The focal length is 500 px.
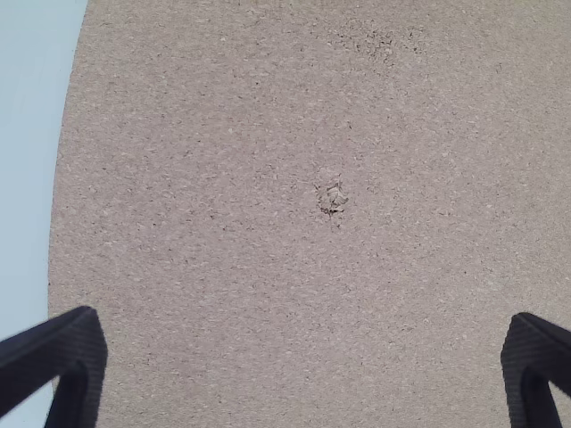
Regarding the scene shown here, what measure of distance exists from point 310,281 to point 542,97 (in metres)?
0.146

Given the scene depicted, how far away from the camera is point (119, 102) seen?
186 millimetres

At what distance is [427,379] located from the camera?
0.740 feet

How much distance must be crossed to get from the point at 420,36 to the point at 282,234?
10.7 centimetres

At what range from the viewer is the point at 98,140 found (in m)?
0.187

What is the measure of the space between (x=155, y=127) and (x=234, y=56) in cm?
4.3

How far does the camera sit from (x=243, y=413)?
213 mm

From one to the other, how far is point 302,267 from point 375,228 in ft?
0.116

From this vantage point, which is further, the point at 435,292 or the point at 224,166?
the point at 435,292

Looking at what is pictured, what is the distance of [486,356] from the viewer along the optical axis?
0.229 m

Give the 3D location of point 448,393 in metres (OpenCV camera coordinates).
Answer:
(0.072, 0.087, 0.229)

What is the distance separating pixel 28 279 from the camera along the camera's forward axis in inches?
7.52

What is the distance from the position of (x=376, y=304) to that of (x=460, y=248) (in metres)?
0.047

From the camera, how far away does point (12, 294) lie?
191 mm

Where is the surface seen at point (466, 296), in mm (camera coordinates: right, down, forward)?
(75, 35, 222)

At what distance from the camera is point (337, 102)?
199mm

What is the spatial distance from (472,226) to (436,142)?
4.2cm

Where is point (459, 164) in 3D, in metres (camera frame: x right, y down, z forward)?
(0.068, -0.026, 0.211)

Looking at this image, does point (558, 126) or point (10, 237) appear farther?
point (558, 126)

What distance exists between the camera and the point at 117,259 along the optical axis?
0.195 metres
